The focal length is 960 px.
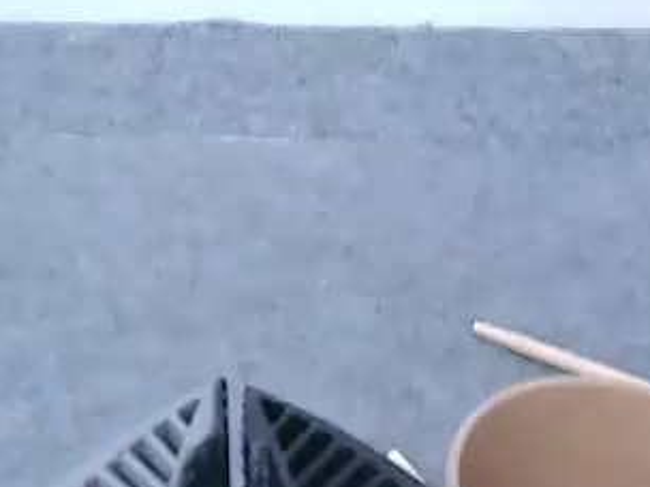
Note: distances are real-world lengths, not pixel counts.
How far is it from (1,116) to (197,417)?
36.7cm

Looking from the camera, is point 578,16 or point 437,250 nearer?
point 437,250

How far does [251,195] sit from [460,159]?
93mm

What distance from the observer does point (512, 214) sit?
395 mm

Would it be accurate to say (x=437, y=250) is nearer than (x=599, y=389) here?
No

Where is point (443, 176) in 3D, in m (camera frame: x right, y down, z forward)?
(0.051, -0.029, 0.414)

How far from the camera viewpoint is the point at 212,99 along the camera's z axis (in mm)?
461

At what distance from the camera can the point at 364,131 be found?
17.29 inches

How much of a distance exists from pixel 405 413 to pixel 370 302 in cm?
5.2

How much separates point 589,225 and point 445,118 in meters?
0.091

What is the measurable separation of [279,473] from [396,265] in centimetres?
26.6

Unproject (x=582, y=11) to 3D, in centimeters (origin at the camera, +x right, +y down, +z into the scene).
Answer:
(13.3, -11.9, 50.2)

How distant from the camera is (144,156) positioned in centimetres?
42.9

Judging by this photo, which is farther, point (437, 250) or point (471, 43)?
point (471, 43)

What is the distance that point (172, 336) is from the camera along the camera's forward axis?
349 mm

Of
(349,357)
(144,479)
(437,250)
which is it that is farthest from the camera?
(437,250)

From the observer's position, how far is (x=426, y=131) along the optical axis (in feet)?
1.438

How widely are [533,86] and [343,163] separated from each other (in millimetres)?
108

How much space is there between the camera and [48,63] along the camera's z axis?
0.489 meters

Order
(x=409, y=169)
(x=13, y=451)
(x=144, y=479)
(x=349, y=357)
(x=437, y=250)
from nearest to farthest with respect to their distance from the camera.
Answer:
(x=144, y=479), (x=13, y=451), (x=349, y=357), (x=437, y=250), (x=409, y=169)

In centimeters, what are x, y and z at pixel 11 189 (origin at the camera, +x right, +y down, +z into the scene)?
(-13.5, -2.3, 41.3)

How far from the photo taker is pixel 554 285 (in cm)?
36.4

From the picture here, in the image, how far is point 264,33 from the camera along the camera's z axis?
506mm
